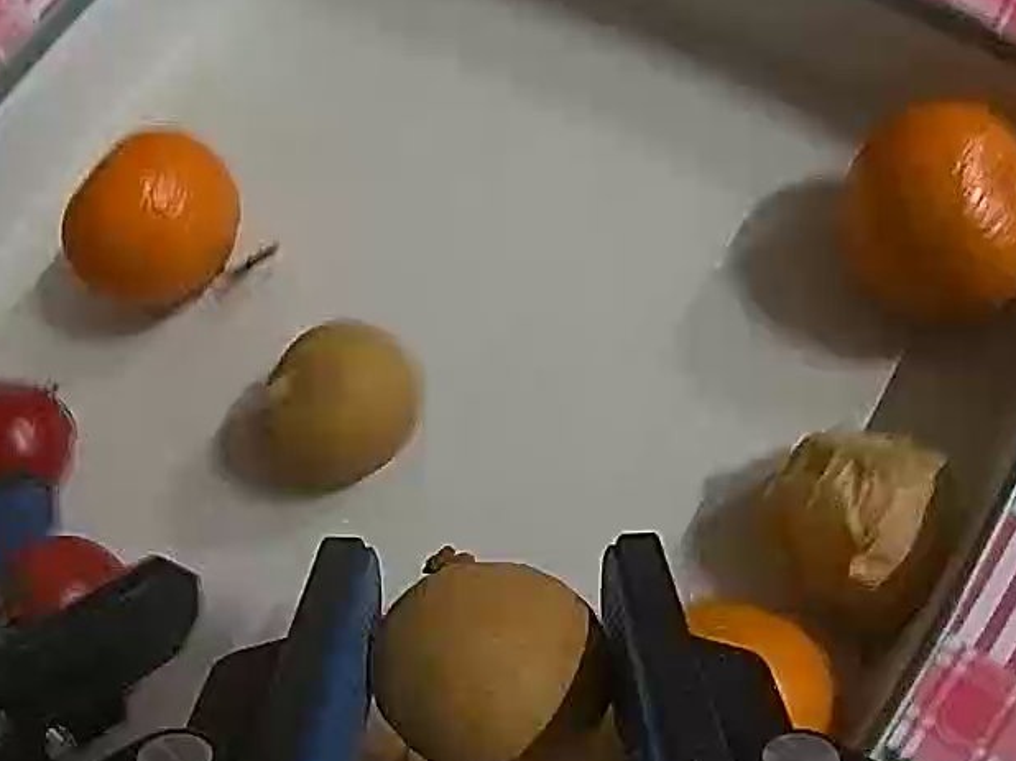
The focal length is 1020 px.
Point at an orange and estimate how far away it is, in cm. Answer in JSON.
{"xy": [147, 230], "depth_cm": 17.4}
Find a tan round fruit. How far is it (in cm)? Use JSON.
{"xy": [484, 661], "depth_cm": 10.3}
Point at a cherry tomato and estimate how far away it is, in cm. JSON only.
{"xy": [18, 431], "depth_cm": 17.4}
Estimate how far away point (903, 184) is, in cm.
15.1
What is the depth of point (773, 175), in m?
0.19
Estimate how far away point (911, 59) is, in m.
0.17
